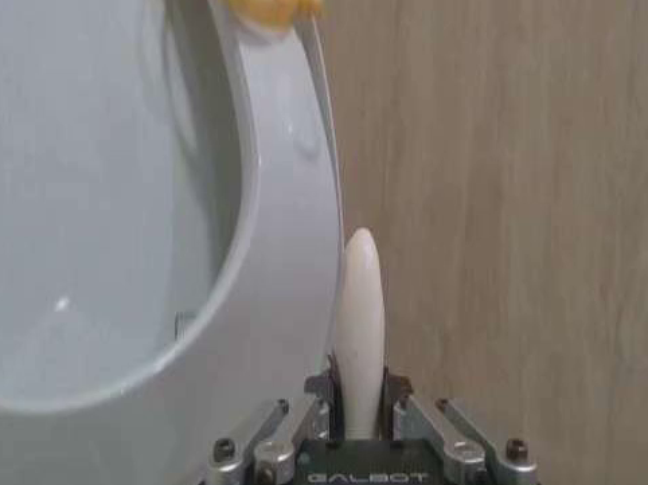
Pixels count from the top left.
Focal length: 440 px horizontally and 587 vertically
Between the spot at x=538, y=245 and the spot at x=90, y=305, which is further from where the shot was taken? the spot at x=538, y=245
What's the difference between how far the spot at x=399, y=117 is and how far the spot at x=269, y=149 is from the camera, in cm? around 32.4 cm
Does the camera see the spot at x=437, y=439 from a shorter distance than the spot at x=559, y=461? yes
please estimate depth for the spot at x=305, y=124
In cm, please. around 31.8 cm
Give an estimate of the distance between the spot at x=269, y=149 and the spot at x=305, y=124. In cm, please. around 4.4 cm
